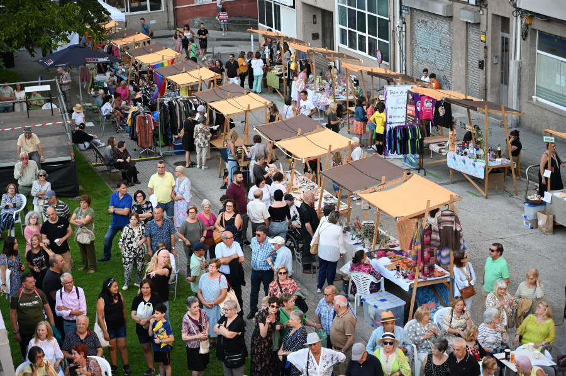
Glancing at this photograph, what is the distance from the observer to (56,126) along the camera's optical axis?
21.5m

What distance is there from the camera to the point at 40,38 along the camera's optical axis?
2767 cm

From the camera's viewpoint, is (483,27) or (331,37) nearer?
(483,27)

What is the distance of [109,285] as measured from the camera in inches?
391

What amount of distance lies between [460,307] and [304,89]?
623 inches

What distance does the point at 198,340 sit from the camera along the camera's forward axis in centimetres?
959

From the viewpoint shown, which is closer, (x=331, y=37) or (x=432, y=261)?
(x=432, y=261)

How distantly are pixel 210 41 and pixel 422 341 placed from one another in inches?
1337

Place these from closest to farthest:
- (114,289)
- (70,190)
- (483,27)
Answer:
(114,289) < (70,190) < (483,27)

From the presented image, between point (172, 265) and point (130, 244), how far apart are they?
1.37 metres

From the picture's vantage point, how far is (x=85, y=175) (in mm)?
20078

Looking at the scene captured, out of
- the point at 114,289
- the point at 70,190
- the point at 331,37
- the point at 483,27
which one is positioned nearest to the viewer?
the point at 114,289

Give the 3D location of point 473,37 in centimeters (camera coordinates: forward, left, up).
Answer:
(2369, -607, 479)

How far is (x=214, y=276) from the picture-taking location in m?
10.4

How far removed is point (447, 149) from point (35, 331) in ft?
39.9

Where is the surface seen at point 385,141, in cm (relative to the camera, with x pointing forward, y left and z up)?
(1988, -275, 125)

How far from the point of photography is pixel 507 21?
2253cm

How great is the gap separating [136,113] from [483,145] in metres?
9.48

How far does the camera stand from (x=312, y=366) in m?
8.71

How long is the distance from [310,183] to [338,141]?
143 centimetres

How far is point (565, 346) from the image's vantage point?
10.1 m

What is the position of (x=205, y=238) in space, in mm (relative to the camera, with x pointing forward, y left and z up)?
(12875, 1332, -876)

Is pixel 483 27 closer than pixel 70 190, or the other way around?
pixel 70 190
